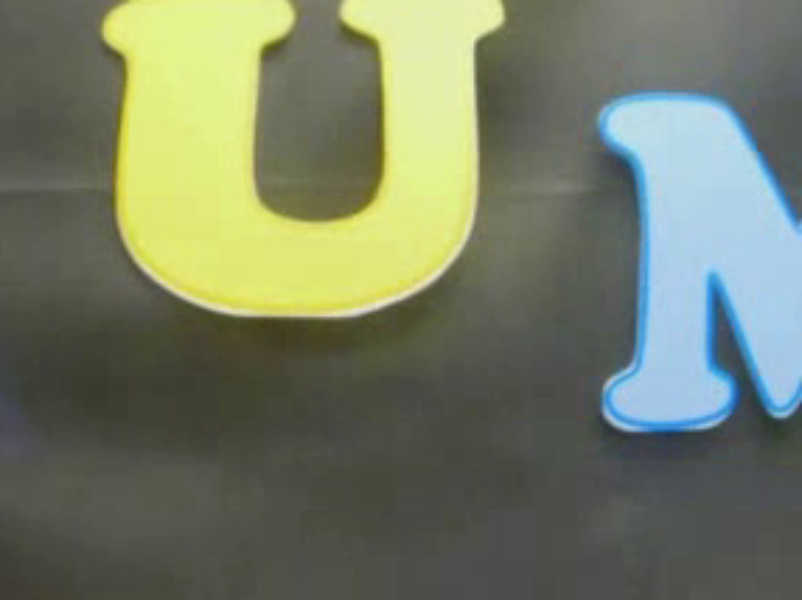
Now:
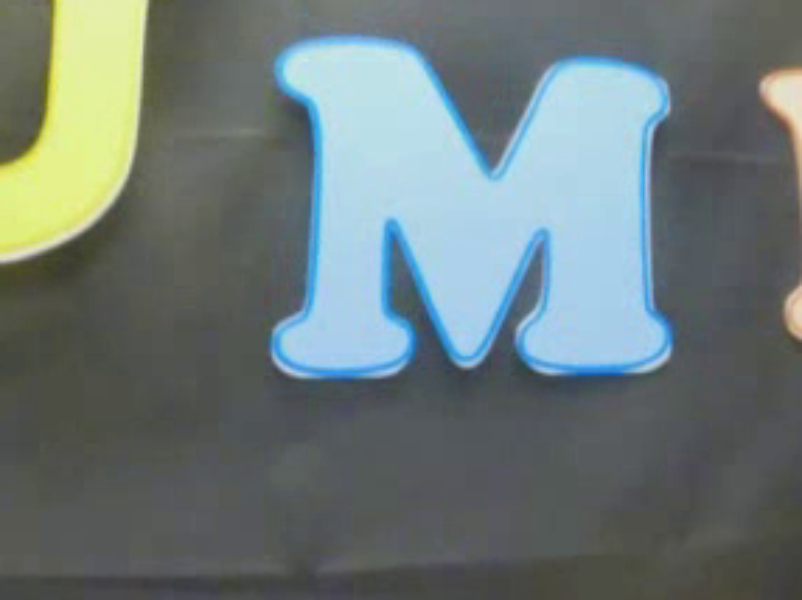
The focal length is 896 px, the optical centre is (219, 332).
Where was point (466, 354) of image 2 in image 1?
[781, 405]
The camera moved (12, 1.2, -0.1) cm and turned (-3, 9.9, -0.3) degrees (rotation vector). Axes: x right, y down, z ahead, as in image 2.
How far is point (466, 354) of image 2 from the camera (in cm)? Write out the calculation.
Match in image 1: (781, 405)
Lens distortion: too large to triangulate
Estimated depth: about 56.0 cm
